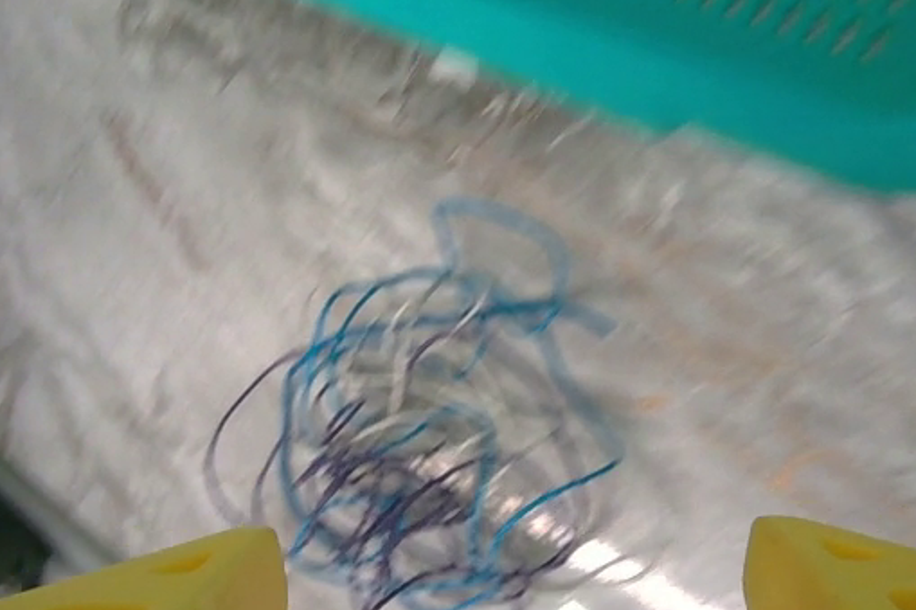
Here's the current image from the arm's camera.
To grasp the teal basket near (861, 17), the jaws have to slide right.
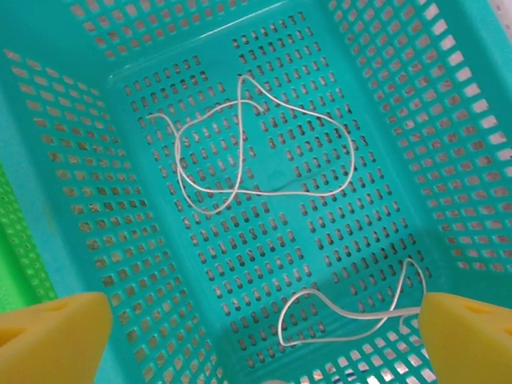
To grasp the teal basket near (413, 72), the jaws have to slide right.
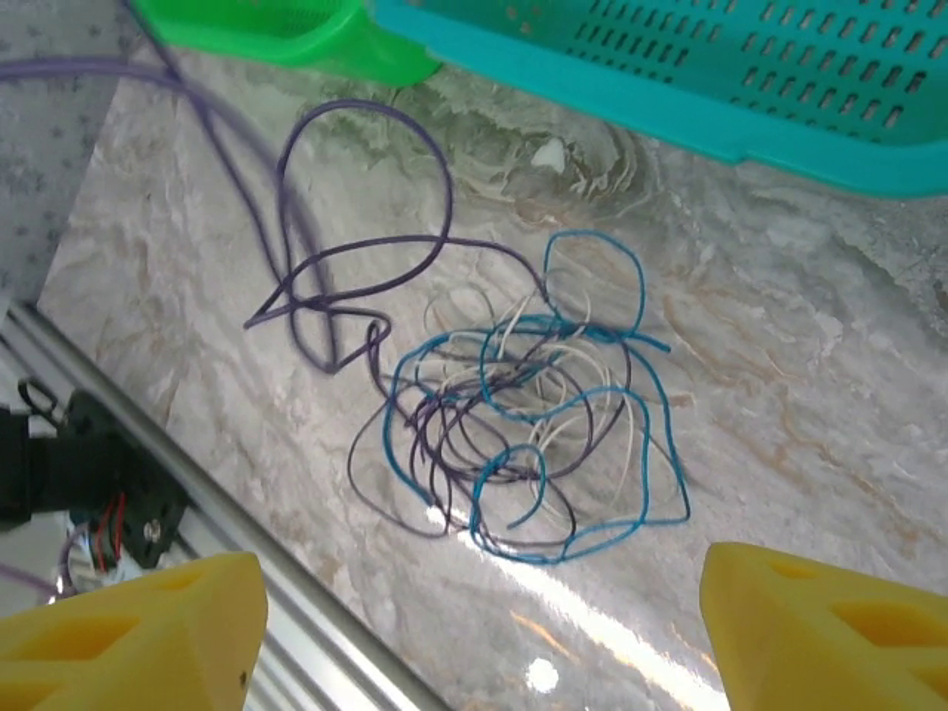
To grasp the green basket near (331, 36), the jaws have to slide left.
